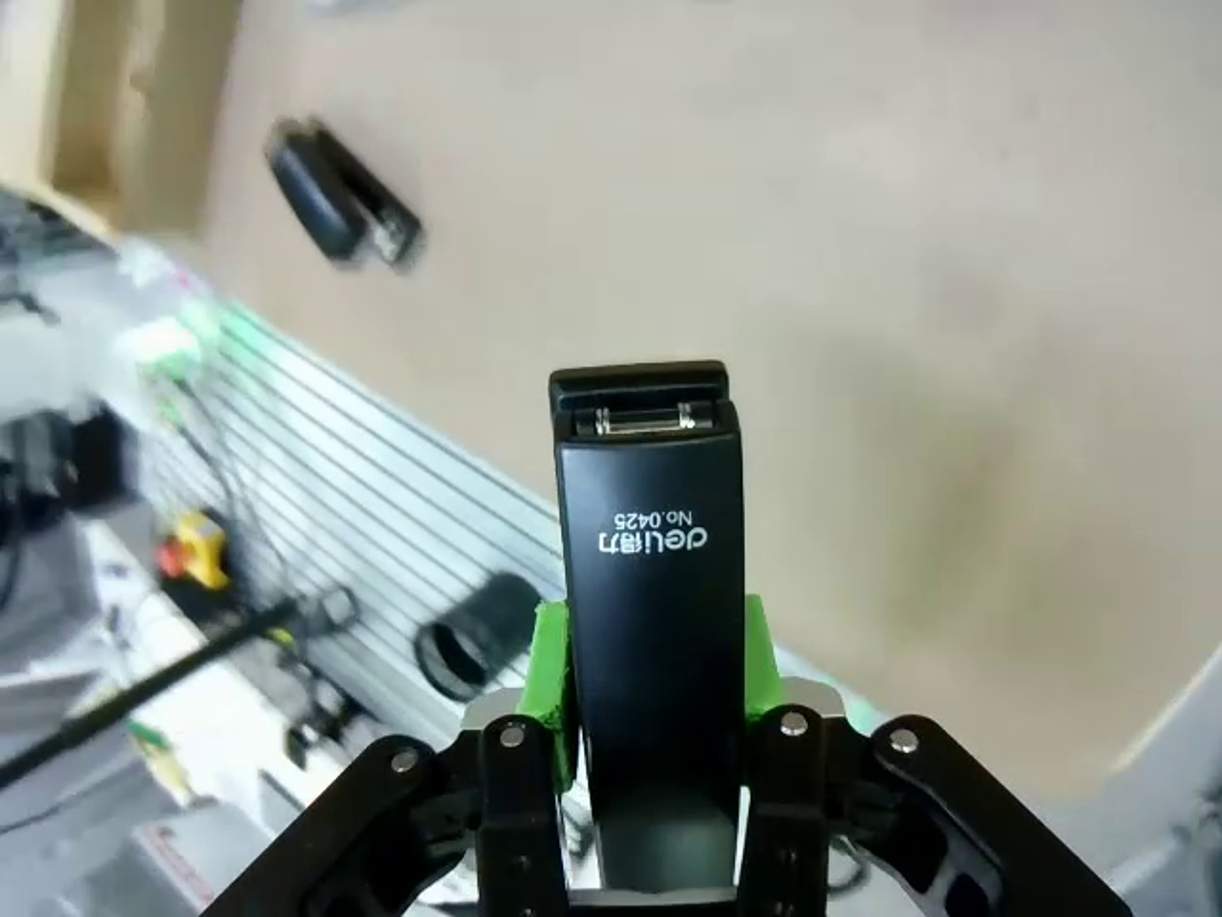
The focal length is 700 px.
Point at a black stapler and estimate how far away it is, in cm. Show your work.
Position in the image: (648, 631)
Endpoints: (571, 634), (746, 620)
Apparent size = sqrt((746 - 571)^2 + (634 - 620)^2) = 176 px
Actual size ≈ 2.7 cm
Distance = focal length * actual size / apparent size = 700 * 2.7 / 176 = 10.7 cm
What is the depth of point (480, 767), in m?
0.097
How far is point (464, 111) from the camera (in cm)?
34.0
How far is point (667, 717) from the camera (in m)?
0.107
